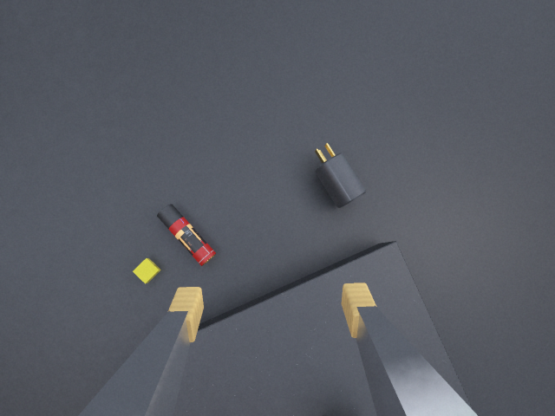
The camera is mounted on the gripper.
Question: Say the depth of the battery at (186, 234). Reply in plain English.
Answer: I'd say 298 mm.

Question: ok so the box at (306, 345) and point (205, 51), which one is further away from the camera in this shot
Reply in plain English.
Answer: I think point (205, 51).

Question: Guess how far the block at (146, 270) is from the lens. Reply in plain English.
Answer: Close to 296 mm.

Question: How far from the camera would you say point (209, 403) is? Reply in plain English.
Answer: Its depth is about 259 mm.

